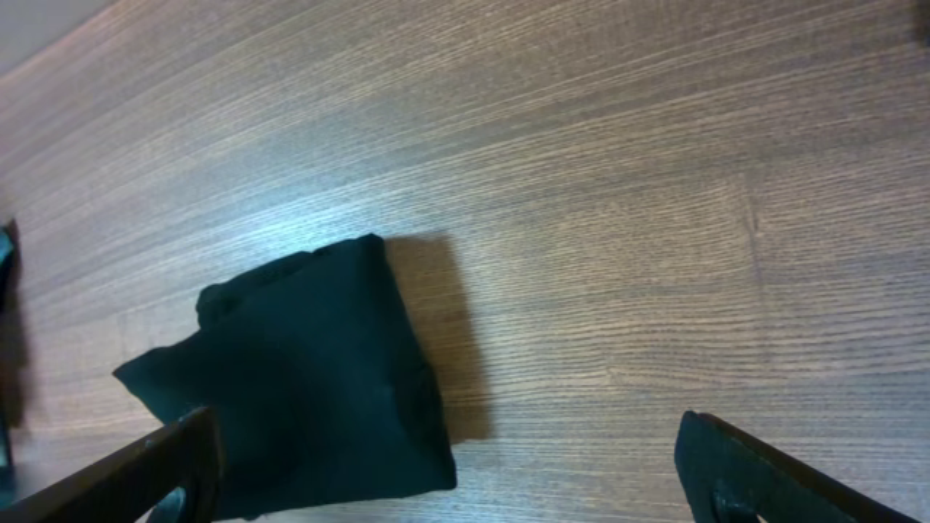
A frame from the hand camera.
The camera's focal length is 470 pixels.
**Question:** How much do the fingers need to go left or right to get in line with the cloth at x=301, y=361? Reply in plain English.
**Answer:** Probably 8.7cm to the left.

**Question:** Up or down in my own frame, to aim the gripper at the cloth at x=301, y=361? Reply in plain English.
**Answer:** Move the gripper down.

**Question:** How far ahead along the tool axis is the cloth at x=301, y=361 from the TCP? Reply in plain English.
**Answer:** 13.7cm forward.

